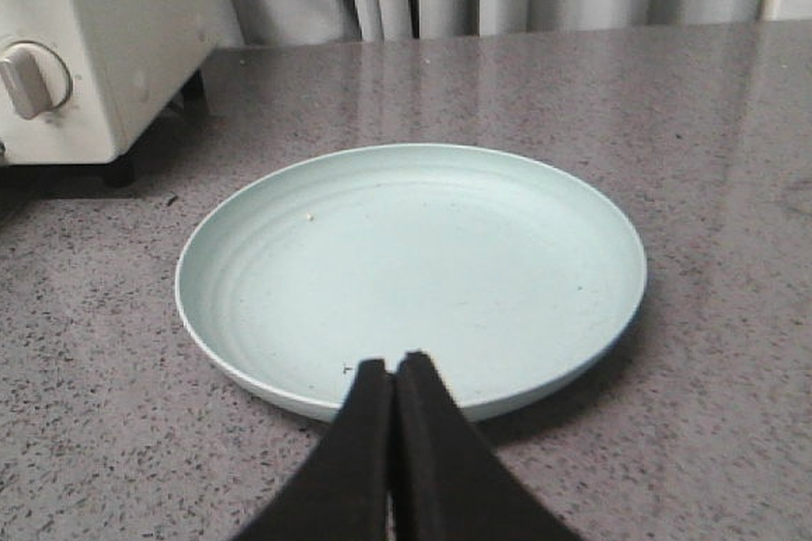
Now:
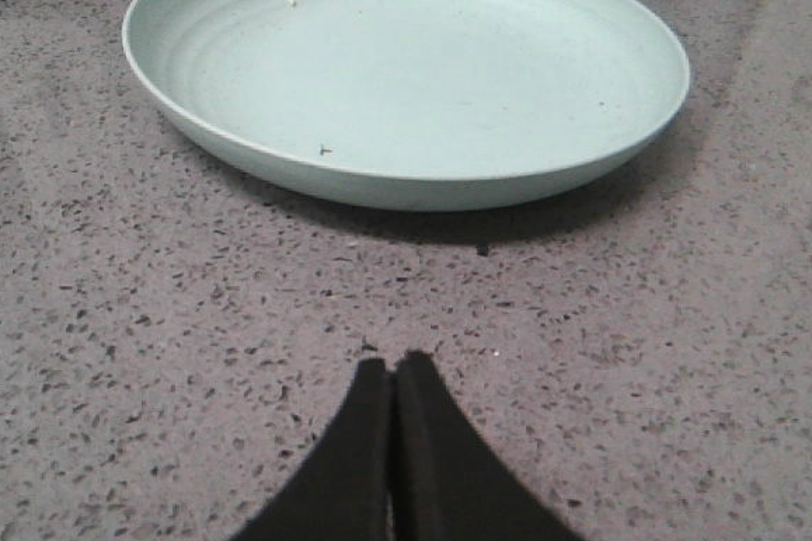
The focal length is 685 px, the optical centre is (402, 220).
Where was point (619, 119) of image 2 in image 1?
[595, 306]
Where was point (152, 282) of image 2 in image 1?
[215, 522]
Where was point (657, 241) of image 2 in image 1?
[636, 428]
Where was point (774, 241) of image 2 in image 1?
[739, 415]
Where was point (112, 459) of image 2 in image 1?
out of view
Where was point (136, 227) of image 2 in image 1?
[198, 468]
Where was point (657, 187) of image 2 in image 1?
[634, 369]
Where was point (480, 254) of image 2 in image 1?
hidden
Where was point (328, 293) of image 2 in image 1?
hidden
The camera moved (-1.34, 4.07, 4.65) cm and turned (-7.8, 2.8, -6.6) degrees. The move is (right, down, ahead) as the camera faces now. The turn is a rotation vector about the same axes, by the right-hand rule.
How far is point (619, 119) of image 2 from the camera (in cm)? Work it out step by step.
In image 1: (595, 306)
Lens distortion: small
Without the rotation = (595, 306) rotated by (7.8, -2.8, 6.6) degrees = (552, 231)
Disparity in y = 231 - 119 = 112 px
Pixels from centre = 231 - 220 = 11 px
Depth = (focal length × move down - pixels from centre × move ahead) / disparity = (685 × 4.07 - 11 × 4.65) / 112 = (2787.95 - 51.15) / 112 = 2736.8 / 112 = 24.4 cm
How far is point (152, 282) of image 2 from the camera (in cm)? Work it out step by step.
In image 1: (215, 522)
Lens distortion: small
Without the rotation = (215, 522) rotated by (7.8, -2.8, 6.6) degrees = (161, 396)
Disparity in y = 396 - 282 = 114 px
Pixels from centre = 396 - 220 = 176 px
Depth = (focal length × move down - pixels from centre × move ahead) / disparity = (685 × 4.07 - 176 × 4.65) / 114 = (2787.95 - 818.4) / 114 = 1969.55 / 114 = 17.3 cm
